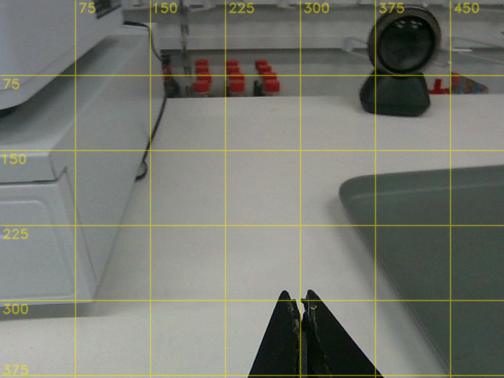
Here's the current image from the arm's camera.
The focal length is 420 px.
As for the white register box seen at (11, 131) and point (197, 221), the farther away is point (197, 221).
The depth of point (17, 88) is 19.5 cm.
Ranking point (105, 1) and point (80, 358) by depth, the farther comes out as point (105, 1).
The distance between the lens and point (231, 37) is 103.0 cm.
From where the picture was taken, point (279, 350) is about 7.5 cm away.
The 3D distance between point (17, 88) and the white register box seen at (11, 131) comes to 3.0 cm.
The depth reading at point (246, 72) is 102.1 cm.
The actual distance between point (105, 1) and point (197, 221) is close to 20.2 cm.
